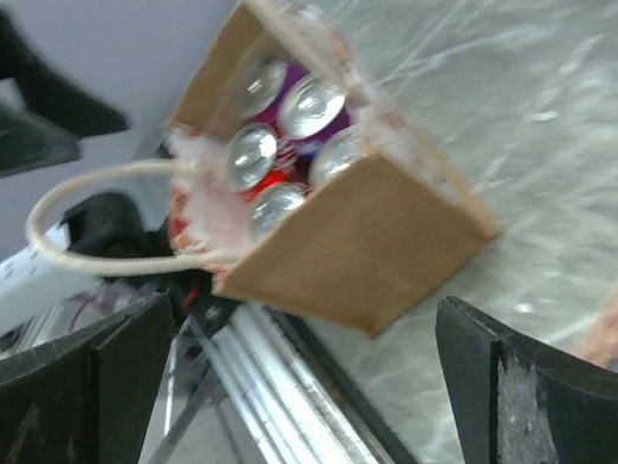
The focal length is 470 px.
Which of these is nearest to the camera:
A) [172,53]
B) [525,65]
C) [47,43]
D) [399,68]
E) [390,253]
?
[390,253]

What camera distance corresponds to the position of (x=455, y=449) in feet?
1.042

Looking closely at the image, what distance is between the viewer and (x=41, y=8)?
0.611 metres

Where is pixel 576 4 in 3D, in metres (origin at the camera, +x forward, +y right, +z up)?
(0.346, 0.200, 0.170)

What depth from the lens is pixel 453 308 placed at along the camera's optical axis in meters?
0.129

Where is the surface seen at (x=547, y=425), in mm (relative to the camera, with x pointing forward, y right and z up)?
(77, 40, -33)

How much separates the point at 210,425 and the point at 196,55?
543mm

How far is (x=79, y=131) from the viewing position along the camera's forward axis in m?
0.366

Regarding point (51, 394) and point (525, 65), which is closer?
point (51, 394)

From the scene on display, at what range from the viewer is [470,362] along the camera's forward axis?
0.114 metres

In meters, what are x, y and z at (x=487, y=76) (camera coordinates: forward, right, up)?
(0.380, 0.145, 0.126)

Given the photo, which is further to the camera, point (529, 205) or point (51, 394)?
point (529, 205)

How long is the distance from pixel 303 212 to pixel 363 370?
180 mm

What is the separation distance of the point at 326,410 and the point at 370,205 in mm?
211

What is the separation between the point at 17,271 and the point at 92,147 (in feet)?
1.074

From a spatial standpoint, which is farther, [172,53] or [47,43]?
[172,53]

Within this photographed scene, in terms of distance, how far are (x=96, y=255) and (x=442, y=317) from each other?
0.402 m

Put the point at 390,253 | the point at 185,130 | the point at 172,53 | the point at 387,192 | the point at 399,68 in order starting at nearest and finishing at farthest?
1. the point at 387,192
2. the point at 390,253
3. the point at 185,130
4. the point at 399,68
5. the point at 172,53

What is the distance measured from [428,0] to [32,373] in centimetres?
46.8

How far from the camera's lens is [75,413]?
0.085m

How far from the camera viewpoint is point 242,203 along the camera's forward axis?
0.389 meters

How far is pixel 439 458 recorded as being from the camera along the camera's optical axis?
1.059 ft

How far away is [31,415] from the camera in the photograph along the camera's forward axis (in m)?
0.072
